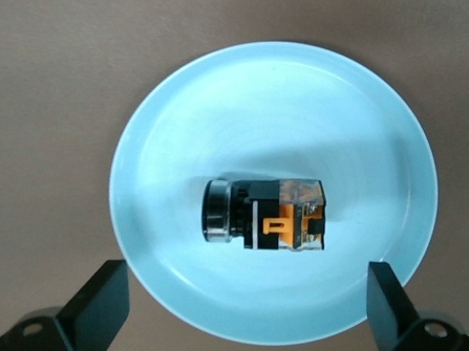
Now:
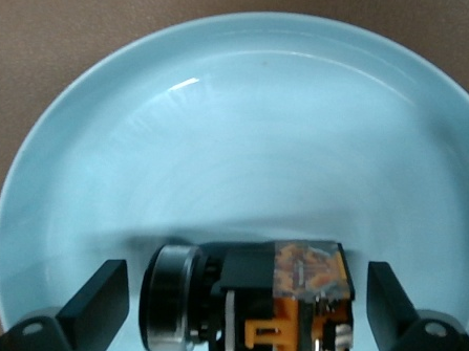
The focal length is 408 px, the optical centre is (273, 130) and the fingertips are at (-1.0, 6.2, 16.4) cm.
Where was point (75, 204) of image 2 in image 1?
[155, 157]
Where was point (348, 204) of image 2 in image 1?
[325, 156]
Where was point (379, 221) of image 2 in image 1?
[344, 166]
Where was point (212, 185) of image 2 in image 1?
[241, 144]
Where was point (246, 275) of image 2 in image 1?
[263, 193]
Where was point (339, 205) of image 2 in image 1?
[320, 157]
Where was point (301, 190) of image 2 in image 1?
[296, 147]
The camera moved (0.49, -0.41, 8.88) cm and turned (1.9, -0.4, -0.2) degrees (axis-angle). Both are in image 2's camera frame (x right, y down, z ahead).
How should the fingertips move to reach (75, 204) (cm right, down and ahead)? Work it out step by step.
In image 1: (155, 157)
Lens distortion: small
Without the rotation = (155, 157) rotated by (-1.9, 0.4, 0.2) degrees = (158, 170)
Shift in x = 158 - 75 = 83 px
Pixels from centre = 158 - 273 = -115 px
Depth = (focal length * move right - pixels from centre * move ahead) / shift = (408 * 0.49 - (-115) * 8.88) / 83 = (199.92 - (-1021.2)) / 83 = 1221.12 / 83 = 14.7 cm
Right of the camera = (x - centre x) * depth / focal length = (75 - 273) * 14.7 / 408 = -7.1 cm
Down from the camera = (y - centre y) * depth / focal length = (204 - 130) * 14.7 / 408 = 2.7 cm
Offset = (right, down, depth) - fingertips = (-7.1, 2.7, 14.7) - (-1.0, 6.2, 16.4) = (-6.1, -3.5, -1.7) cm
Between the fingers? no
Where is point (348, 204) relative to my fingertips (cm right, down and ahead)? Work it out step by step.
In image 1: (325, 156)
Lens distortion: small
Without the rotation = (325, 156) rotated by (-1.9, 0.4, 0.2) degrees = (328, 170)
Shift in y = 170 - 204 = -34 px
Pixels from centre = 170 - 130 = 40 px
Depth = (focal length * move down - pixels from centre * move ahead) / shift = (408 * (-0.41) - 40 * 8.88) / (-34) = (-167.28 - 355.2) / (-34) = -522.48 / (-34) = 15.4 cm
Right of the camera = (x - centre x) * depth / focal length = (348 - 273) * 15.4 / 408 = 2.8 cm
Down from the camera = (y - centre y) * depth / focal length = (204 - 130) * 15.4 / 408 = 2.8 cm
Offset = (right, down, depth) - fingertips = (2.8, 2.8, 15.4) - (-1.0, 6.2, 16.4) = (3.8, -3.4, -1.0) cm
Between the fingers? no
